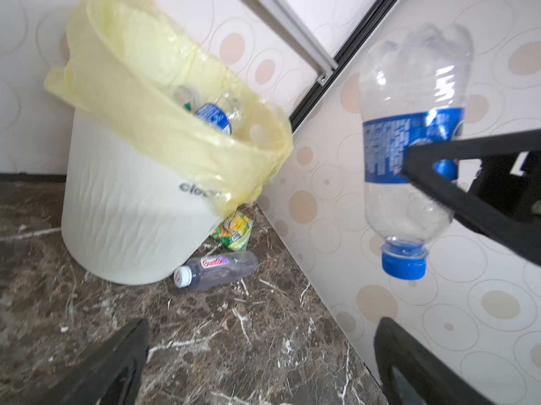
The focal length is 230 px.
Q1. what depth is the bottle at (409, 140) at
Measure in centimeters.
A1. 14.8 cm

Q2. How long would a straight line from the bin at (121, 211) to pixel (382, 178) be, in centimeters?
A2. 26.8 cm

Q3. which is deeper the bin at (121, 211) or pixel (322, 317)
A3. Pixel (322, 317)

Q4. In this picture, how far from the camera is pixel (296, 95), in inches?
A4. 26.8 in

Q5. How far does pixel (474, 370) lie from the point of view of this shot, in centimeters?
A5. 54.0 cm

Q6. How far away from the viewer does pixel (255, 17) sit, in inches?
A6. 17.1 in

